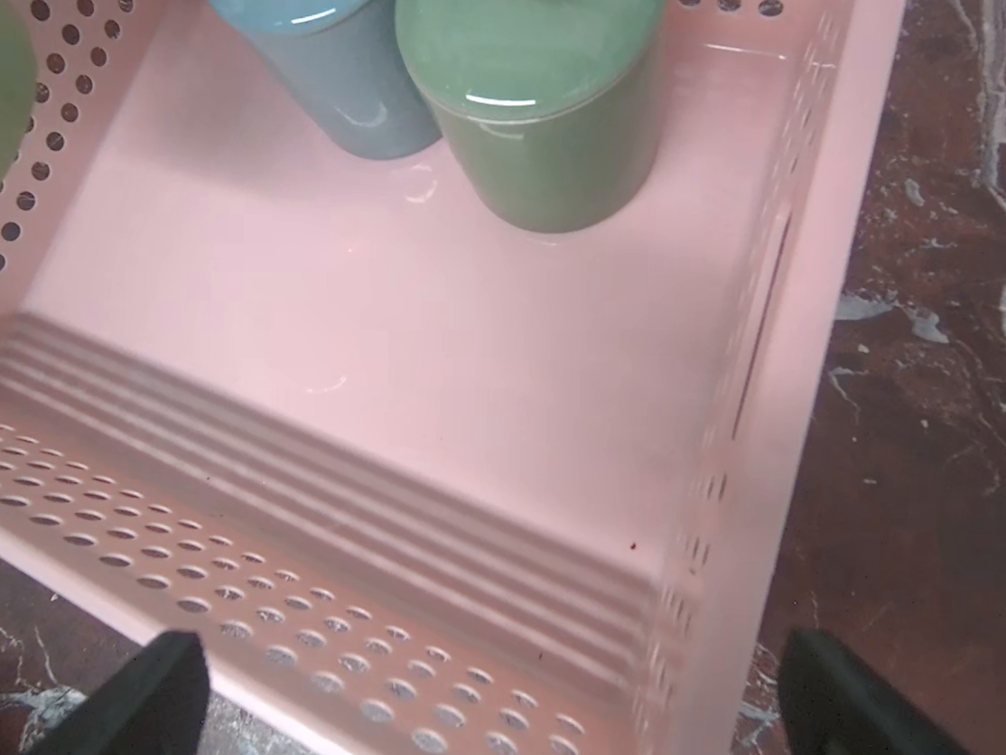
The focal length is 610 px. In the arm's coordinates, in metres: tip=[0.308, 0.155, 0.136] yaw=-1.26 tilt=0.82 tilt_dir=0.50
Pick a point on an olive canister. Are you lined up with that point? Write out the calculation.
Olive canister: at (531, 4)
Spot straight below the gripper: (564, 596)
Gap right in the image ≈ 0.005 m, ignoring height (the point only appears left of the landing spot because of the viewpoint)
Gap up in the image ≈ 0.142 m
Image right, in the arm's axes = (cos(yaw), sin(yaw)) = (cos(-1.26), sin(-1.26)) = (0.306, -0.952)
Image up, in the arm's axes = (-sin(yaw), cos(yaw)) = (0.952, 0.306)
Move = gap right · image right + gap up · image up = 0.005 · (0.306, -0.952) + 0.142 · (0.952, 0.306) = (0.137, 0.039) m
New position = tip + move = (0.308, 0.155) + (0.137, 0.039) = (0.445, 0.194) m
Length of the move = √(0.137² + 0.039²) = 0.142 m
Lined up (within 0.02 m)? 0.142 ≥ 0.02, so no
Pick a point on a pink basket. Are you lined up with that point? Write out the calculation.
Pink basket: at (410, 444)
Spot straight below the gripper: (564, 596)
Gap right in the image ≈ -0.058 m
Gap up in the image ≈ 0.049 m
Image right, in the arm's axes = (cos(yaw), sin(yaw)) = (cos(-1.26), sin(-1.26)) = (0.306, -0.952)
Image up, in the arm's axes = (-sin(yaw), cos(yaw)) = (0.952, 0.306)
Move = gap right · image right + gap up · image up = -0.058 · (0.306, -0.952) + 0.049 · (0.952, 0.306) = (0.029, 0.070) m
New position = tip + move = (0.308, 0.155) + (0.029, 0.070) = (0.337, 0.225) m
Length of the move = √(0.029² + 0.070²) = 0.076 m
Lined up (within 0.02 m)? 0.076 ≥ 0.02, so no
